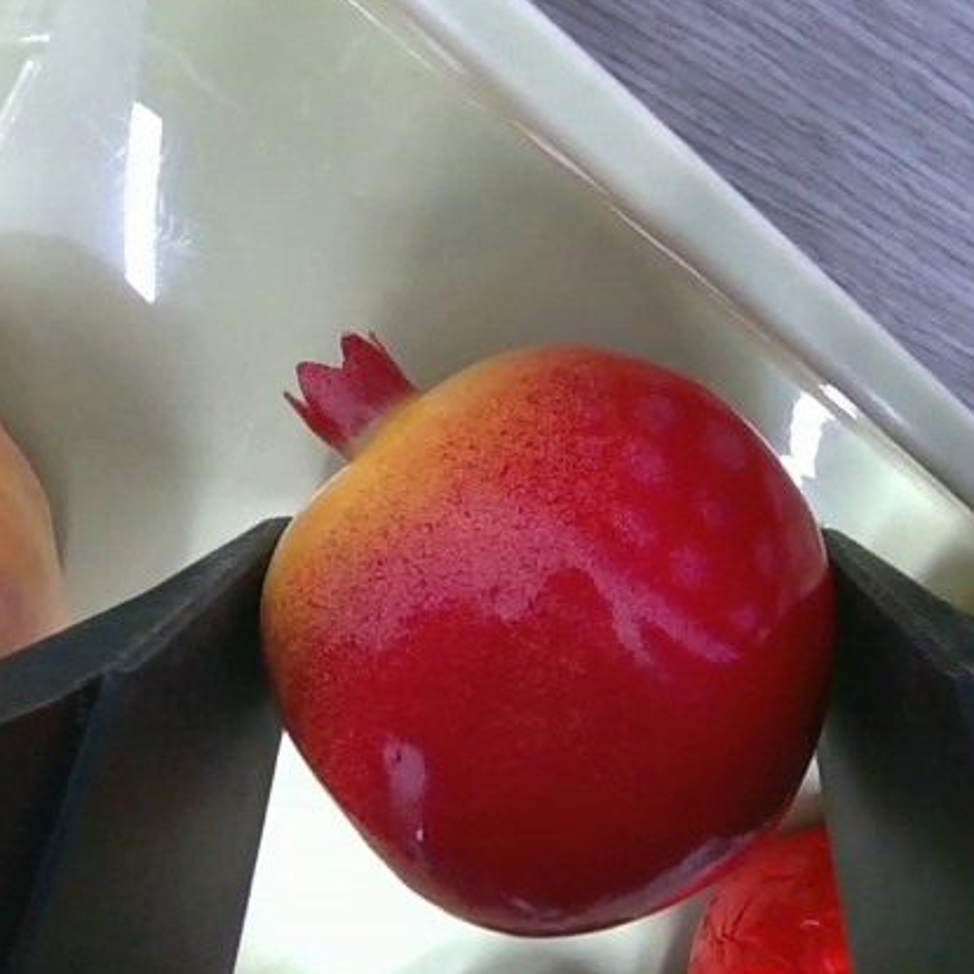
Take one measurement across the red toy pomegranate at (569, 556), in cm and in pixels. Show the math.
Actual size ≈ 6.6 cm
Edge pixels: (547, 934), (582, 348)
Size in the image = √((582 - 547)² + (934 - 348)²) = 587 px
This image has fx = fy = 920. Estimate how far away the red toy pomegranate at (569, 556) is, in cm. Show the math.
Depth = focal length × actual size / size in the image = 920 × 6.6 / 587 = 10.3 cm
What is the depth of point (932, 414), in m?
0.163
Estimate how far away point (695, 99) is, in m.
0.143
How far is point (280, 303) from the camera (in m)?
0.149
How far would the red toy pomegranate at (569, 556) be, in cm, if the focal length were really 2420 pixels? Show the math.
Depth = focal length × actual size / size in the image = 2420 × 6.6 / 587 = 27.2 cm
